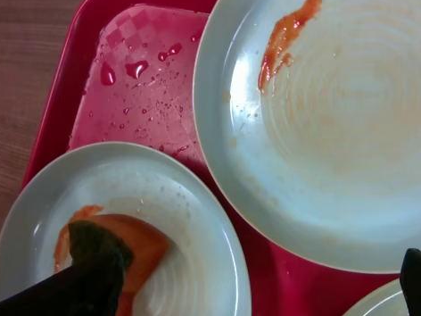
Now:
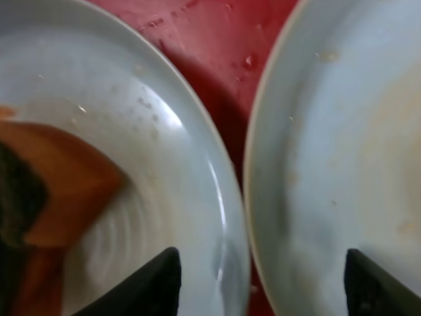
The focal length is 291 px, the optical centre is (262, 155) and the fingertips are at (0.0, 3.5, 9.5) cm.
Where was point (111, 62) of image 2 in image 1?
[158, 173]
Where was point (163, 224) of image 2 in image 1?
[197, 271]
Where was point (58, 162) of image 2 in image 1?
[136, 237]
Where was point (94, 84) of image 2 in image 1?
[150, 186]
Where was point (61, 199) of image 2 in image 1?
[139, 260]
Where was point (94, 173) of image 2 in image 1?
[155, 242]
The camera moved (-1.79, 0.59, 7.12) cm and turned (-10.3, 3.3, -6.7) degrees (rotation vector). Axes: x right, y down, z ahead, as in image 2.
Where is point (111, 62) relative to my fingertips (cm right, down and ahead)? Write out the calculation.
In image 1: (158, 173)
Lens distortion: small
Corrected for the turn = (158, 173) rotated by (10.3, -3.3, 6.7) degrees = (139, 107)
Disparity in y = 107 − 62 = 45 px
Pixels from centre = 107 − 155 = -48 px
Depth = (focal length × move down − pixels from centre × move ahead) / disparity = (291 × 0.59 − (-48) × 7.12) / 45 = (171.69 − (-341.76)) / 45 = 513.45 / 45 = 11.4 cm
Right of the camera = (x − centre x) × depth / focal length = (111 − 262) × 11.4 / 291 = -5.9 cm
Down from the camera = (y − centre y) × depth / focal length = (62 − 155) × 11.4 / 291 = -3.6 cm
From the fingertips = (right, down, depth) − fingertips = (-5.9, -3.6, 11.4) − (0.0, 3.5, 9.5) = (-5.9, -7.1, 1.9) cm
Between the fingers? no
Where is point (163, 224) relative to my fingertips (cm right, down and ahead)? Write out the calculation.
In image 1: (197, 271)
Lens distortion: small
Corrected for the turn = (197, 271) rotated by (10.3, -3.3, 6.7) degrees = (173, 206)
Disparity in y = 206 − 224 = -18 px
Pixels from centre = 206 − 155 = 51 px
Depth = (focal length × move down − pixels from centre × move ahead) / disparity = (291 × 0.59 − 51 × 7.12) / (-18) = (171.69 − 363.12) / (-18) = -191.43 / (-18) = 10.6 cm
Right of the camera = (x − centre x) × depth / focal length = (163 − 262) × 10.6 / 291 = -3.6 cm
Down from the camera = (y − centre y) × depth / focal length = (224 − 155) × 10.6 / 291 = 2.5 cm
From the fingertips = (right, down, depth) − fingertips = (-3.6, 2.5, 10.6) − (0.0, 3.5, 9.5) = (-3.6, -1.0, 1.1) cm
Between the fingers? maybe
